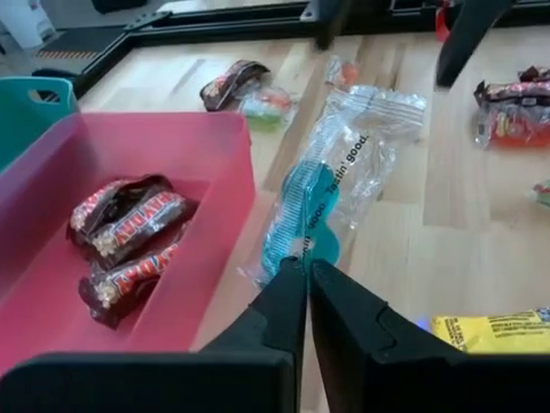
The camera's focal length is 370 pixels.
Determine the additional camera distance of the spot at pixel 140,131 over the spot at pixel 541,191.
7.1 cm

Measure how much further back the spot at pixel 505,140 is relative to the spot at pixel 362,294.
21.5 cm

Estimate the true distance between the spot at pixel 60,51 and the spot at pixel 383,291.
393.0 cm

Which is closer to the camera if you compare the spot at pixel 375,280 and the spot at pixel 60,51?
The spot at pixel 375,280

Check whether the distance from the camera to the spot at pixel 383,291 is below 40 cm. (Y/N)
Y

